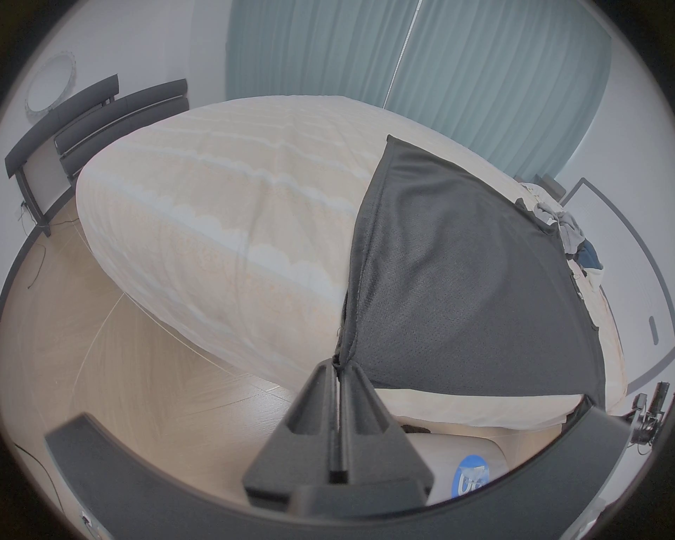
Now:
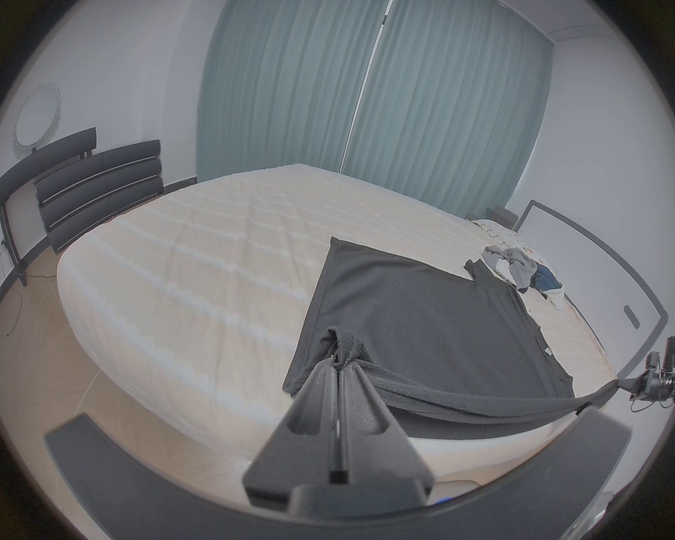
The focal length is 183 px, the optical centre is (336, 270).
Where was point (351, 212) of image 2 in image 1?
[401, 134]
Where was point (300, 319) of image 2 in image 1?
[362, 192]
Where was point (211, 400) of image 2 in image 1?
[236, 262]
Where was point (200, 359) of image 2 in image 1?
[230, 213]
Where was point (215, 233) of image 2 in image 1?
[257, 124]
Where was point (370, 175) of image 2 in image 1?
[416, 116]
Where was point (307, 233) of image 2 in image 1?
[359, 136]
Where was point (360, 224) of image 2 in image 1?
[413, 144]
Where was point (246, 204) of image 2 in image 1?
[288, 111]
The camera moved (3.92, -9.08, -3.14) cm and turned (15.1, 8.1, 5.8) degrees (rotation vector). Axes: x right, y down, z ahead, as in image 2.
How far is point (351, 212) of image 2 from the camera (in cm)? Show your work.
In image 1: (401, 134)
Lens distortion: too large to triangulate
Depth ≈ 58.5 cm
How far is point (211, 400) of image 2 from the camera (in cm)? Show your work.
In image 1: (236, 262)
Lens distortion: too large to triangulate
Depth ≈ 12.4 cm
